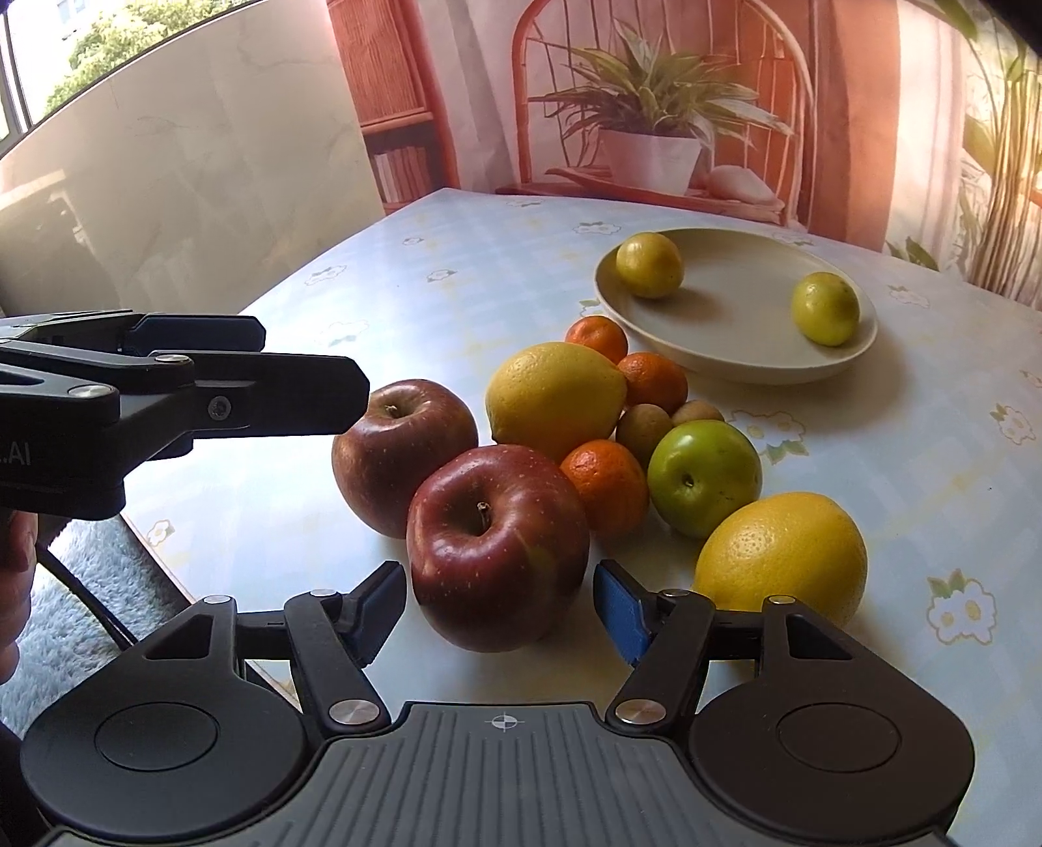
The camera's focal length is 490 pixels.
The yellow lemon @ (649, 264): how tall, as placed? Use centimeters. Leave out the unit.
4.7

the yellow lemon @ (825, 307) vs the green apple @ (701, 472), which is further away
yellow lemon

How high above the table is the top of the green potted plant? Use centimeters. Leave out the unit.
17.4

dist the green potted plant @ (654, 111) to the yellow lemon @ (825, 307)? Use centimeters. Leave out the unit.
42.4

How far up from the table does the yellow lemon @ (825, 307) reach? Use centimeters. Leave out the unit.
4.6

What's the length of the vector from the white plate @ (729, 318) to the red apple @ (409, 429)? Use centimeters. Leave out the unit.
22.6

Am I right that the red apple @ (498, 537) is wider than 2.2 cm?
yes

